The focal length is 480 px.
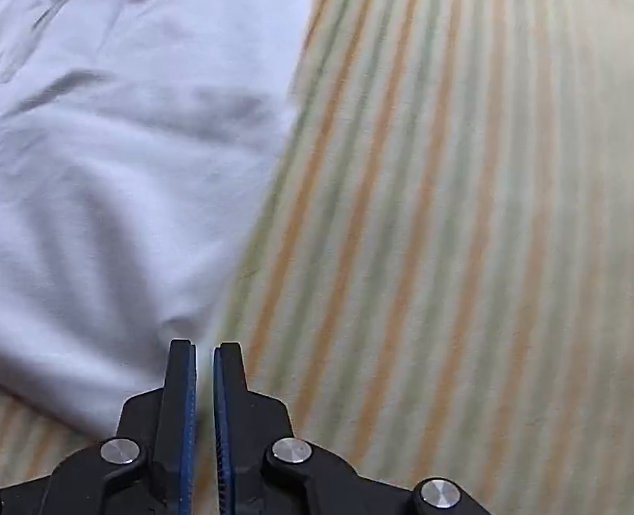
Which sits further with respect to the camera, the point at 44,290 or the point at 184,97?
the point at 184,97

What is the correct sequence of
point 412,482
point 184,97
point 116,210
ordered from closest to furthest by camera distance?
point 412,482 < point 116,210 < point 184,97

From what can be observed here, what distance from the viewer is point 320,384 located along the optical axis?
130 mm

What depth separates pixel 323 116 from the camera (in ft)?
0.53

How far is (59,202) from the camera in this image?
14.4cm

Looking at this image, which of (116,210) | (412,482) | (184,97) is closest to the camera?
(412,482)

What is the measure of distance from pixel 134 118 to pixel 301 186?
0.07 metres

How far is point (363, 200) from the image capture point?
0.15 m

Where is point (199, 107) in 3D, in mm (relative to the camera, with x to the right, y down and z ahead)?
(-40, -54, 162)

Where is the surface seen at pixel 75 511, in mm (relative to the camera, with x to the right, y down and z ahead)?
(-33, 38, 57)

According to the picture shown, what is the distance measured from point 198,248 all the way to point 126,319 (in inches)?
1.21

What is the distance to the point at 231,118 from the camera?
160 millimetres

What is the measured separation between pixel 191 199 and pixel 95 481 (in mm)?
102

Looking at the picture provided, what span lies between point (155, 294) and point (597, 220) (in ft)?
0.46

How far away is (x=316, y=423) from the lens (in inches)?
4.98

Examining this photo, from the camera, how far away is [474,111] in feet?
0.51

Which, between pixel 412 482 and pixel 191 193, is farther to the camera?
pixel 191 193

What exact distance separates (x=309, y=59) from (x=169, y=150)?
65 mm

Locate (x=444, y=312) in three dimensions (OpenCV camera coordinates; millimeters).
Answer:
(37, 16, 133)

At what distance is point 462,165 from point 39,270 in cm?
14.2

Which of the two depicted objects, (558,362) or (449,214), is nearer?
(558,362)

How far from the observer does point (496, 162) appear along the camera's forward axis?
0.484 ft

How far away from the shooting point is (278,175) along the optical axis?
15.6 cm
